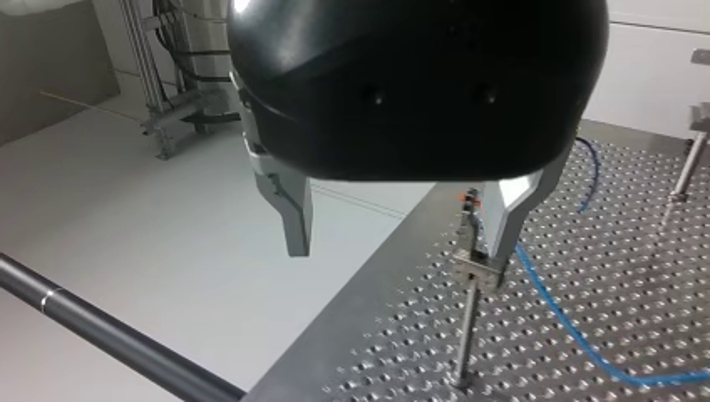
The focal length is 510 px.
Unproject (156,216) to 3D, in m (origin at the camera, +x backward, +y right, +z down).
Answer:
(-1.774, -0.703, 0.016)

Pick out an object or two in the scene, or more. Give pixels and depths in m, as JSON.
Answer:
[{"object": "small clip", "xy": [473, 267], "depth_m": 0.317}]

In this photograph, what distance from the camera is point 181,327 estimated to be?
1.373 m

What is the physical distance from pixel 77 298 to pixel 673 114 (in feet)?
3.624

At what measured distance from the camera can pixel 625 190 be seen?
60.6 centimetres

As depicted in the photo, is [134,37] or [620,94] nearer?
[620,94]

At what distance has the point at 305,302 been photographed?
4.699 ft

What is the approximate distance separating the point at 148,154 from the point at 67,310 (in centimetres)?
177.4

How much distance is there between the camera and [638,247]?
20.42 inches

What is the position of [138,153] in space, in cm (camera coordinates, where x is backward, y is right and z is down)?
(-213.9, -92.5, -24.7)

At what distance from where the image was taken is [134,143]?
7.264ft

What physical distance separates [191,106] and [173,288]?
0.923 metres

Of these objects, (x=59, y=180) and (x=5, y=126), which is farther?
(x=5, y=126)

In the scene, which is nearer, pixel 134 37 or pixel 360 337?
pixel 360 337

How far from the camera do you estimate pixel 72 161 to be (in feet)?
6.882

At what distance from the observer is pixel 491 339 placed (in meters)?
0.427

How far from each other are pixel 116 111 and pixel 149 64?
2.336 ft

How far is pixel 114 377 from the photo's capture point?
1.275 metres
